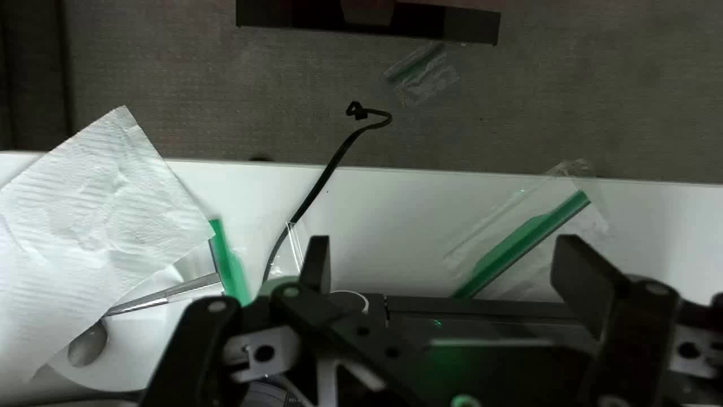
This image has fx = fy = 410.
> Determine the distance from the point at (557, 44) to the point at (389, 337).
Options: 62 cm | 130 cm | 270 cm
130 cm
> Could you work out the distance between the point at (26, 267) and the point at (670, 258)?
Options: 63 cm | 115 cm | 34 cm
63 cm
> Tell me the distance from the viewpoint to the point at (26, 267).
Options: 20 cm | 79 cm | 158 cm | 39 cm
39 cm
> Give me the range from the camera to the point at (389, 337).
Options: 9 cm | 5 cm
9 cm
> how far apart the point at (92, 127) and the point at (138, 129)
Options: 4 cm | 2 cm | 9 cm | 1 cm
4 cm
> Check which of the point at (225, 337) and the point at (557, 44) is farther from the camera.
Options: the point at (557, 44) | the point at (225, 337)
the point at (557, 44)
